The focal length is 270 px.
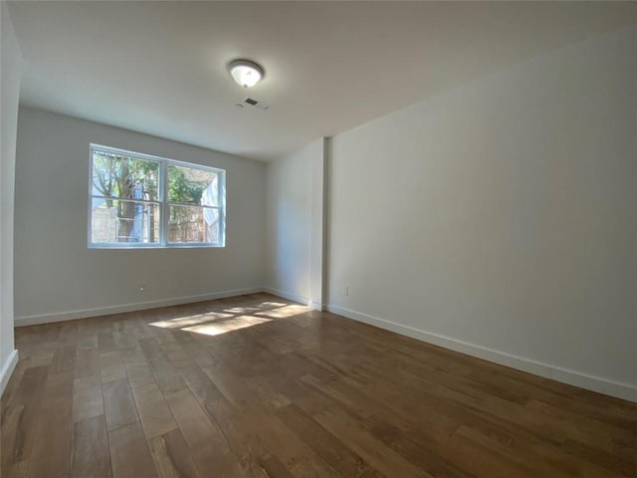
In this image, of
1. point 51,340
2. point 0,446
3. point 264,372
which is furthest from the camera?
point 51,340

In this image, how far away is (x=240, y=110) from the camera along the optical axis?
10.5 feet

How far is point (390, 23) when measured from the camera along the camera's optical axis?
189 centimetres

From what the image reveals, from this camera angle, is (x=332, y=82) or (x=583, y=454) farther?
(x=332, y=82)

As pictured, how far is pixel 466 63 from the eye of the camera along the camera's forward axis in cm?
232

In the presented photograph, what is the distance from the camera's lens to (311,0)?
173cm

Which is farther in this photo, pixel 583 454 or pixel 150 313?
pixel 150 313

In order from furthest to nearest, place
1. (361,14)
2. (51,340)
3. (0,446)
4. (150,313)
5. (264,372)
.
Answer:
1. (150,313)
2. (51,340)
3. (264,372)
4. (361,14)
5. (0,446)

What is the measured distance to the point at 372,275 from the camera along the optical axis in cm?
350

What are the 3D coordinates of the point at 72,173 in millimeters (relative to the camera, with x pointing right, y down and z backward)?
(-3202, -847, -3504)

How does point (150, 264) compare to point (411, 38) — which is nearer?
point (411, 38)

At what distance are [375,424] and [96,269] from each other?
3997 mm

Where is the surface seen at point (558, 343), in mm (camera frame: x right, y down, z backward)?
(1905, 824, -2137)

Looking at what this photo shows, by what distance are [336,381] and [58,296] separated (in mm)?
3700

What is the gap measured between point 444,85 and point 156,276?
454 cm

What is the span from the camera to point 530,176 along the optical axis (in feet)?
7.44

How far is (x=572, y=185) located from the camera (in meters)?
2.08

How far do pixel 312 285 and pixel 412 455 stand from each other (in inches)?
120

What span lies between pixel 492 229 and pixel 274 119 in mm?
2783

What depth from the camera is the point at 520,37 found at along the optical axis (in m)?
2.02

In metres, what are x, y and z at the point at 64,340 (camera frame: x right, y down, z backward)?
(-2.65, 1.05, -2.81)

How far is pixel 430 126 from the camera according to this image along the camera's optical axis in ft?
9.57

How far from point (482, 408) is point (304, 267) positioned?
3230 millimetres
